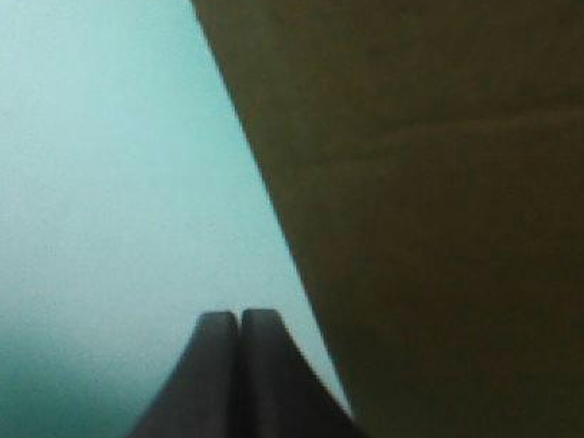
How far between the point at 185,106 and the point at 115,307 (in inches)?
7.44

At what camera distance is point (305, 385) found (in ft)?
0.301

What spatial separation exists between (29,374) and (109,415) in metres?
0.045

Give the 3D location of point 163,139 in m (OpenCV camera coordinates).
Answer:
(-0.090, -0.056, 0.489)

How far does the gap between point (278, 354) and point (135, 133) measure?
0.399 metres

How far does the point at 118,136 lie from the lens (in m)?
0.466

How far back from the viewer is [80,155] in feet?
1.441

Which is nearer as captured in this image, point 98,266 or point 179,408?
point 179,408

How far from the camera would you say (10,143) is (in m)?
0.415

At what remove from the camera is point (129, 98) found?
0.494 meters

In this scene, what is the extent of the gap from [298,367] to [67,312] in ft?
1.001

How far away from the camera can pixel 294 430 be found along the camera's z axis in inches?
3.22

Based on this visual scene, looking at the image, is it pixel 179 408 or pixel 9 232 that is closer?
pixel 179 408

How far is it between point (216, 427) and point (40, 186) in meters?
0.357

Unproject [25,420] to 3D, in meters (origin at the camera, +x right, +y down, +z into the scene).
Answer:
(-0.127, 0.096, 0.336)

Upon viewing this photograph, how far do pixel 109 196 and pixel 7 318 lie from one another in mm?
105

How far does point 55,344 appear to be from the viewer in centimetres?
36.2

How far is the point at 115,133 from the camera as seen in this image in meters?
0.466

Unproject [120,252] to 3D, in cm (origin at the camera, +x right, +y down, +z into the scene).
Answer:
(-10.1, 2.0, 41.3)

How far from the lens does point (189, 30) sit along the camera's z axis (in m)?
0.583
